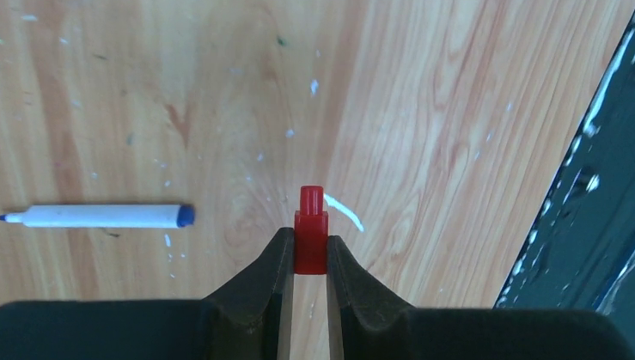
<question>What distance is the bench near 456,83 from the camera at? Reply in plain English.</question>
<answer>It's roughly 182 mm from the lens.</answer>
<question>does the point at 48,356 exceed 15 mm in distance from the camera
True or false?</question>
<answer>true</answer>
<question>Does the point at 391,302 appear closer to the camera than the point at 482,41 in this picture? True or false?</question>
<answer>true</answer>
